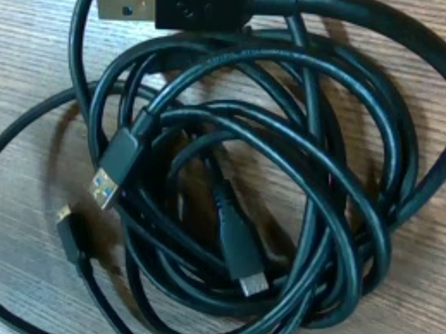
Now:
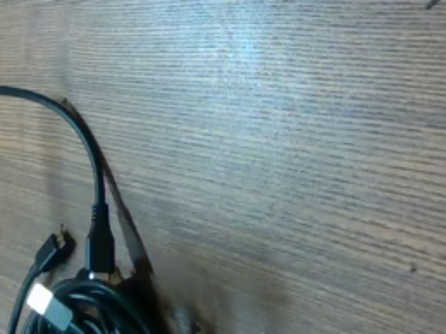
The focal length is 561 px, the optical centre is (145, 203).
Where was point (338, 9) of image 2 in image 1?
out of view
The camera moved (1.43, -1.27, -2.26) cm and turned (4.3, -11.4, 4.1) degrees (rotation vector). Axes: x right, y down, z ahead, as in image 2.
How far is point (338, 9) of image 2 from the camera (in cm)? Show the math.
Match in image 1: out of view, so can't triangulate
Depth by eye ≈ 22.0 cm
